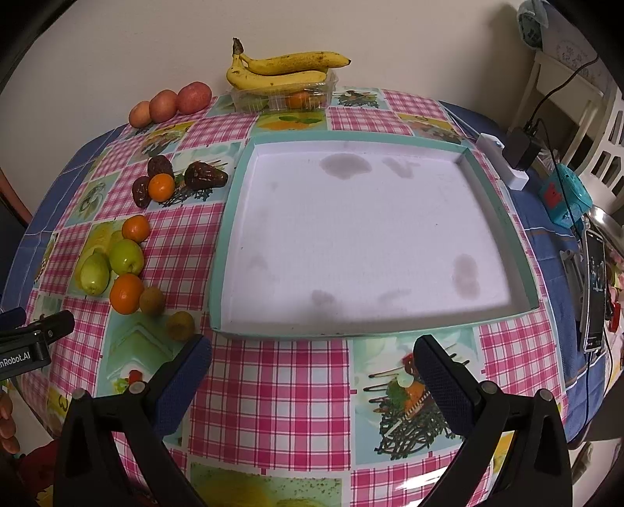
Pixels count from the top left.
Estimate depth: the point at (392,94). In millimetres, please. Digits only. 392
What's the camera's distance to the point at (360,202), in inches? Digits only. 9.3
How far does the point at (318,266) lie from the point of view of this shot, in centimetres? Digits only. 20.4
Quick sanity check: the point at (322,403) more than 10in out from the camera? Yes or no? no
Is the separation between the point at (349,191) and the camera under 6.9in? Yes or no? no
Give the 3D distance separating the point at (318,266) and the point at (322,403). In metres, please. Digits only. 0.111
